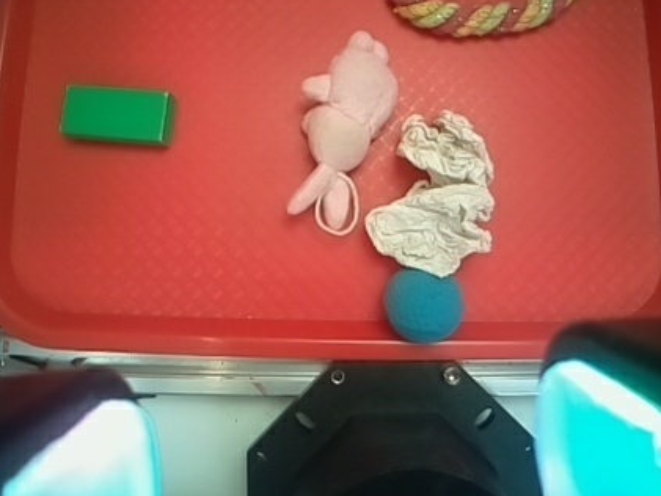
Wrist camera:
1. Is the green block seen at 118,115 on the right-hand or left-hand side of the pink plush toy in this picture?
left
2. Which way, left or right, should the green block seen at 118,115 be dragged across the image to reach the crumpled white paper seen at 437,200?
right
3. I need to know whether the blue knitted ball is narrow enough for fingers that open to 7.9 centimetres. Is it? (yes/no)
yes
4. As the frame is displayed, does the crumpled white paper seen at 437,200 sit down or up from the green block seen at 118,115?
down
